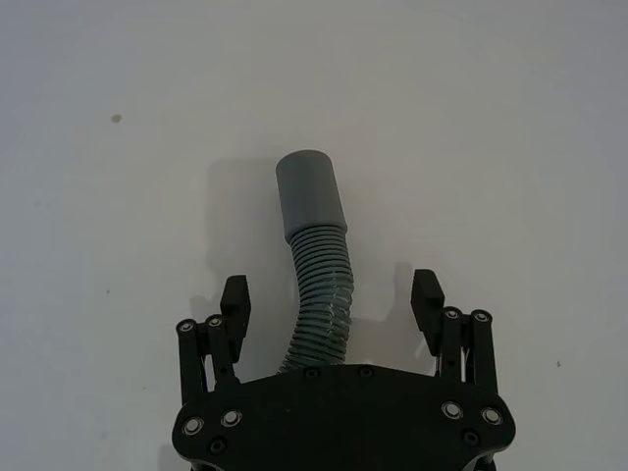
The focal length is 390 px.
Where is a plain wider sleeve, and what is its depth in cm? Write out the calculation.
Location: (309, 194)
Opposite edges: (280, 198), (338, 188)
Size in the image = sqrt((338 - 280)**2 + (198 - 188)**2) = 59 px
Real size ~ 2.5 cm
Distance = focal length * real size / size in the image = 390 * 2.5 / 59 = 16.5 cm
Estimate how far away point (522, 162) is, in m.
0.19
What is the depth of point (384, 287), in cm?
17.1
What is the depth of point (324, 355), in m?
0.15
